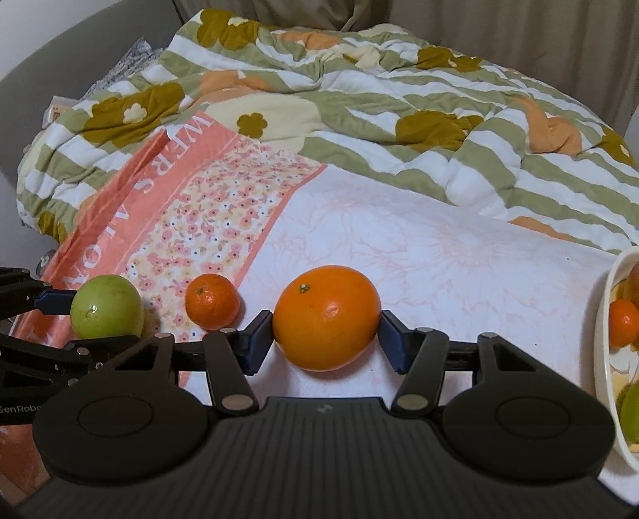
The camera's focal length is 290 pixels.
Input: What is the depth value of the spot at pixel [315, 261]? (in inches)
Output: 8.3 inches.
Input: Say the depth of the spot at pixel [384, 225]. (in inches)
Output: 8.9 inches.
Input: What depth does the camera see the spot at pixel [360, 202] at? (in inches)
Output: 9.6 inches.
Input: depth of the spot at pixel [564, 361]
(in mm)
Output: 149 millimeters.
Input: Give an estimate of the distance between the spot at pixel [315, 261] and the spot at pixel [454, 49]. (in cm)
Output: 124.1 centimeters.
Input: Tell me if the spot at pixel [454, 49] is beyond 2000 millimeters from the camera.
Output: No.
